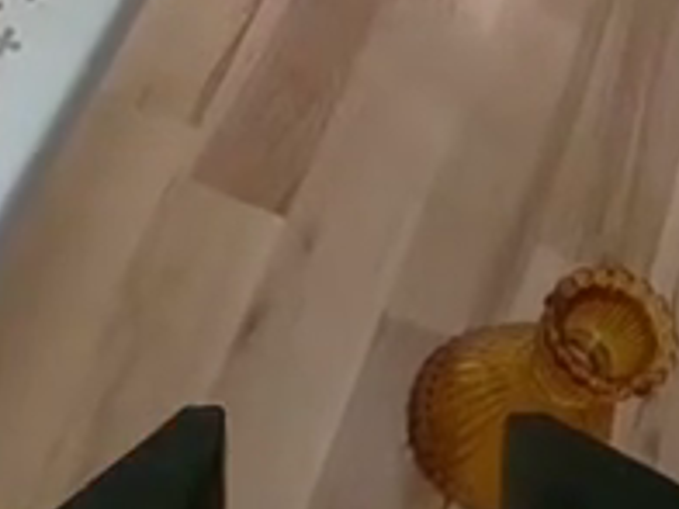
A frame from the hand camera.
Input: Need to know the nearer one: the spot at pixel (x=46, y=43) or the spot at pixel (x=102, y=313). Tell me briefly.
Output: The spot at pixel (x=46, y=43).
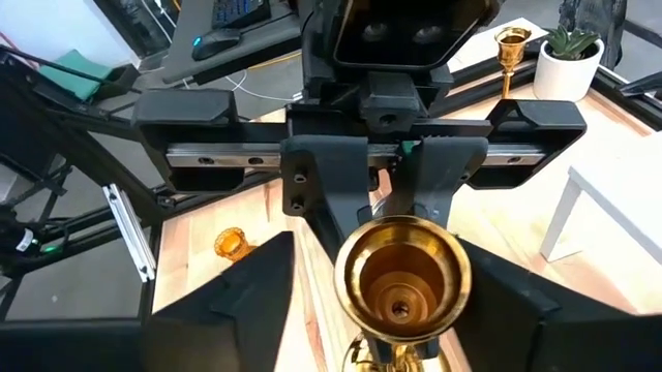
Input: Need to know the nearer one: the spot at pixel (x=536, y=118) or the spot at pixel (x=486, y=266). Tell me briefly.
Output: The spot at pixel (x=486, y=266).
